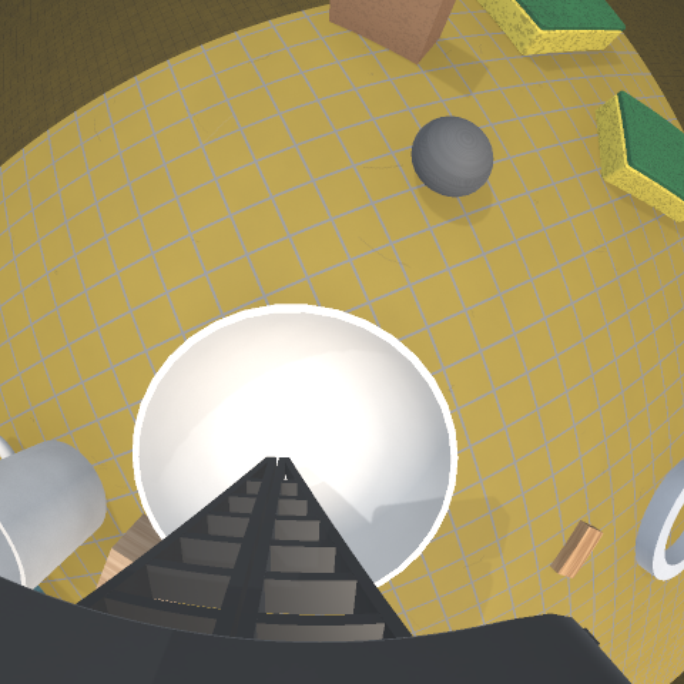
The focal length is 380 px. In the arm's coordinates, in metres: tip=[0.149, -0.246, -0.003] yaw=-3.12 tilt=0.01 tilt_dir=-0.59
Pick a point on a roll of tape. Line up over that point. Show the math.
Roll of tape: at (667, 510)
Going straight down, the gripper lands at: (282, 446)
Error right in the image ≈ 0.284 m
Error up in the image ≈ -0.066 m
Image right, in the arm's axes = (cos(yaw), sin(yaw)) = (cos(-3.12), sin(-3.12)) = (-1.000, -0.022)
Image up, in the arm's axes = (-sin(yaw), cos(yaw)) = (0.022, -1.000)
Move = error right × image right + error up × image up = 0.284 × (-1.000, -0.022) + (-0.066) × (0.022, -1.000) = (-0.285, 0.060) m
Target = tip + move = (0.149, -0.246) + (-0.285, 0.060) = (-0.136, -0.186) m
Length of the move = √((-0.285)² + 0.060²) = 0.291 m
Lined up to begin with (within 0.02 m)? 0.291 ≥ 0.02, so no
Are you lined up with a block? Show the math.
Block: at (576, 549)
Going straight down, the gripper lands at: (282, 446)
Error right in the image ≈ 0.195 m
Error up in the image ≈ -0.081 m
Image right, in the arm's axes = (cos(yaw), sin(yaw)) = (cos(-3.12), sin(-3.12)) = (-1.000, -0.022)
Image up, in the arm's axes = (-sin(yaw), cos(yaw)) = (0.022, -1.000)
Move = error right × image right + error up × image up = 0.195 × (-1.000, -0.022) + (-0.081) × (0.022, -1.000) = (-0.197, 0.077) m
Target = tip + move = (0.149, -0.246) + (-0.197, 0.077) = (-0.048, -0.169) m
Length of the move = √((-0.197)² + 0.077²) = 0.212 m
Lined up (within 0.02 m)? 0.212 ≥ 0.02, so no
